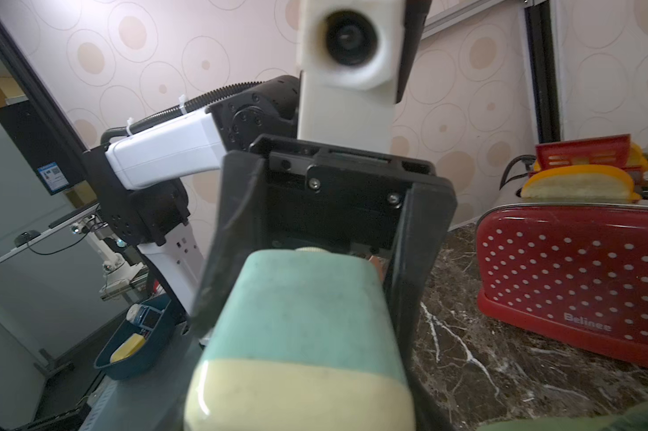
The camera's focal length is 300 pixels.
Q1. What is the remaining forward travel for the fingers to reach the red dotted toaster at <602, 286>?
A1. Roughly 21 cm.

Q2. From the jaws, how far left or right is the red dotted toaster at <602, 286>?
A2. Looks like 34 cm right.

